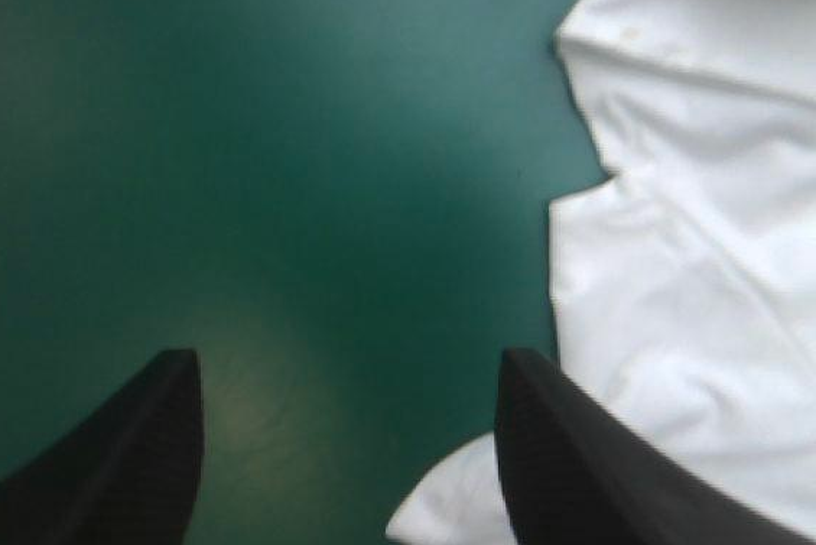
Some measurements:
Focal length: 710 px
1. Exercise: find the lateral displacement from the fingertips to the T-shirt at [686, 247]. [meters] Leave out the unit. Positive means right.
0.120
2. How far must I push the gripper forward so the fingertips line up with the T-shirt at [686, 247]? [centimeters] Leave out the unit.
13.2
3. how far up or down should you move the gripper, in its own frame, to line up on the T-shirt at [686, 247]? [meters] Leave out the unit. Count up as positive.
-0.031
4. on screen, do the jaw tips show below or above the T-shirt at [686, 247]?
below
